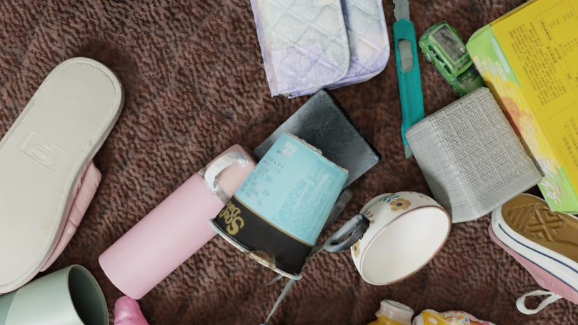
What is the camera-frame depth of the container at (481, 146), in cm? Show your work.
Edge pixels: (441, 108), (499, 206)
Real size parallel to the image plane ≈ 12.1 cm
Size in pixels = √((499 − 441)² + (206 − 108)²) = 114 px
Focal length ≈ 660 px
Depth = focal length × real size ÷ size in pixels = 660 × 12.1 ÷ 114 = 70.1 cm
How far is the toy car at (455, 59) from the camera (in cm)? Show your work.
Edge pixels: (429, 27), (471, 91)
Real size parallel to the image plane ≈ 8.3 cm
Size in pixels = √((471 − 429)² + (91 − 27)²) = 77 px
Depth = focal length × real size ÷ size in pixels = 660 × 8.3 ÷ 77 = 71.1 cm
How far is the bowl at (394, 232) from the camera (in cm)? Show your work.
Edge pixels: (352, 245), (443, 244)
Real size parallel to the image plane ≈ 9.9 cm
Size in pixels = √((443 − 352)² + (245 − 244)²) = 91 px
Depth = focal length × real size ÷ size in pixels = 660 × 9.9 ÷ 91 = 71.8 cm
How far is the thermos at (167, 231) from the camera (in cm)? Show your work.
Edge pixels: (112, 283), (254, 161)
Real size parallel to the image plane ≈ 20.3 cm
Size in pixels = √((254 − 112)² + (283 − 161)²) = 187 px
Depth = focal length × real size ÷ size in pixels = 660 × 20.3 ÷ 187 = 71.6 cm
